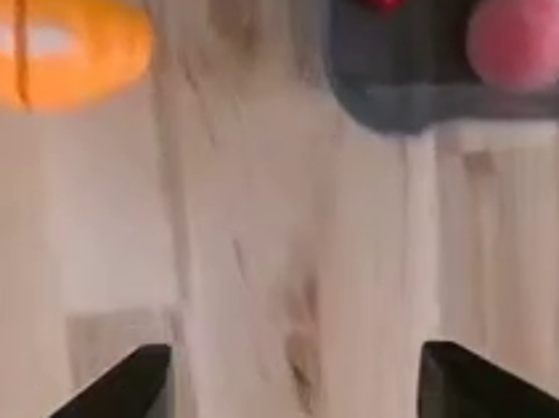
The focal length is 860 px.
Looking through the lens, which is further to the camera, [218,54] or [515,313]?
[515,313]

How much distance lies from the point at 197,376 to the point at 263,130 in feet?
0.292

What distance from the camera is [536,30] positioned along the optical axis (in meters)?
0.270

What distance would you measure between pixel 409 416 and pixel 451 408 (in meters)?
0.234

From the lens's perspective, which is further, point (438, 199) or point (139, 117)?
point (438, 199)

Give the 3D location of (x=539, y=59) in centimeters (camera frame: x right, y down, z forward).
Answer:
(7.9, -4.6, 27.1)

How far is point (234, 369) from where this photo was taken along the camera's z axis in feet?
0.991

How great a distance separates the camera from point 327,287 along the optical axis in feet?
0.993

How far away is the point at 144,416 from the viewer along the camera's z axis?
0.270 feet

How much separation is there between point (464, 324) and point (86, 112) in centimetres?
15.3

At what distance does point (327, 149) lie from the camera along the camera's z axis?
294 mm

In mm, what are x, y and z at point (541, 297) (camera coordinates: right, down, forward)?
(95, 33, 318)

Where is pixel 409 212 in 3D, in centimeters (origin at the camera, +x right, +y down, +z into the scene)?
(4.5, 0.2, 30.3)

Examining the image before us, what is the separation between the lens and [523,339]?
1.049ft

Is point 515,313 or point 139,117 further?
point 515,313

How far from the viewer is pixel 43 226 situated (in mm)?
281

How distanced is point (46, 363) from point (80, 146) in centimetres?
7.6

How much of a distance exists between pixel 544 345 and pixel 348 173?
100 millimetres

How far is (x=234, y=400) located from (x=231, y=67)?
0.117m

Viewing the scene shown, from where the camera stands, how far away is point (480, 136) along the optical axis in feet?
0.992

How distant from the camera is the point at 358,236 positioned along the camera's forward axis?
0.301 metres
